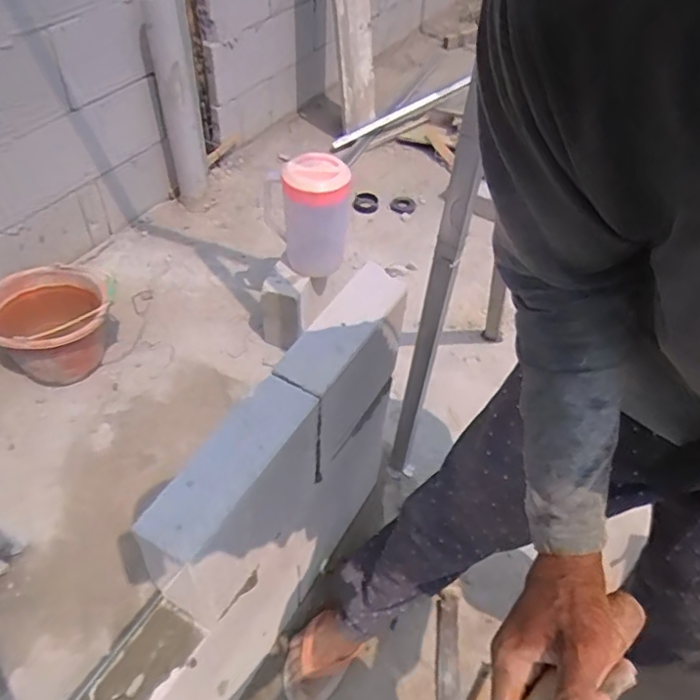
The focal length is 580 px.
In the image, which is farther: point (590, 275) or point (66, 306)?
point (66, 306)

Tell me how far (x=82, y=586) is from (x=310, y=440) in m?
0.729

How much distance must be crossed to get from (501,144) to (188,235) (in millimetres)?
1787

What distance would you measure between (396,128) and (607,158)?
249.9cm

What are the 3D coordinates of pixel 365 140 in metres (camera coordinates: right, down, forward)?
(0.065, -0.896, 2.484)

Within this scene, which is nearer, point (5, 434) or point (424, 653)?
point (424, 653)

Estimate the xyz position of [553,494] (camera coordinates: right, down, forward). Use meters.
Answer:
(0.148, 0.105, 0.422)

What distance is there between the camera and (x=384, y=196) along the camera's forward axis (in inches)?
86.53

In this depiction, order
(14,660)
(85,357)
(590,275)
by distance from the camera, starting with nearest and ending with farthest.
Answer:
(590,275), (14,660), (85,357)

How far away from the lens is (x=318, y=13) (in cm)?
247.2

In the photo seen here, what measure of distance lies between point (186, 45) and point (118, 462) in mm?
1261

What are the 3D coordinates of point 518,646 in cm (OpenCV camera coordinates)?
(11.6, 20.3, 39.8)

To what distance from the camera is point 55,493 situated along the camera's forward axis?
1.281 metres

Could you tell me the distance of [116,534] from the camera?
4.024 feet

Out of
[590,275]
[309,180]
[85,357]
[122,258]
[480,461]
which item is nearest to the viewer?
[590,275]

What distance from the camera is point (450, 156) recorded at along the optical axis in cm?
241.3

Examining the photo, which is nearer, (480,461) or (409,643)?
(480,461)

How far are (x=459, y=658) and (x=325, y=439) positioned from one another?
0.581m

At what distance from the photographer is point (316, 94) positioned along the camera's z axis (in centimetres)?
268.6

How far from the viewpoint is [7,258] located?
5.303 feet

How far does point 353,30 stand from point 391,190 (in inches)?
25.29

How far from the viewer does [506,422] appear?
0.650m

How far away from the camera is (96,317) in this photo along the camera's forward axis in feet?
4.458
